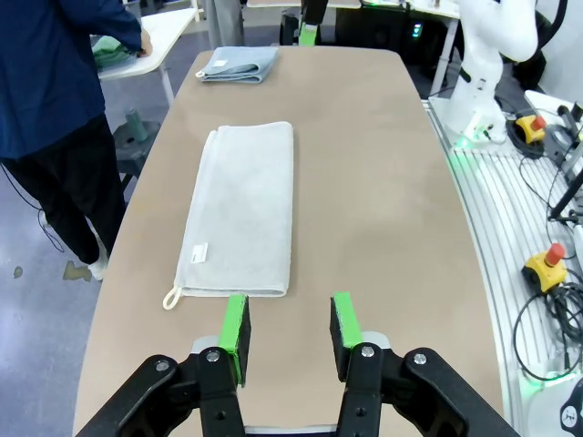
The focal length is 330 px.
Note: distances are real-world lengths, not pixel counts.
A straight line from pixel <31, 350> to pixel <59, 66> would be 138 centimetres long.
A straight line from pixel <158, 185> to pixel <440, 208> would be 51 centimetres long.
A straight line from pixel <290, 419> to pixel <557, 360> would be 56 centimetres long.
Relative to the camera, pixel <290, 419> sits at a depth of 35 centimetres.
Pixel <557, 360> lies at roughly 47 centimetres from the camera.
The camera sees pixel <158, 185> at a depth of 58 centimetres.
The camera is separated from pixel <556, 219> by 66 centimetres.
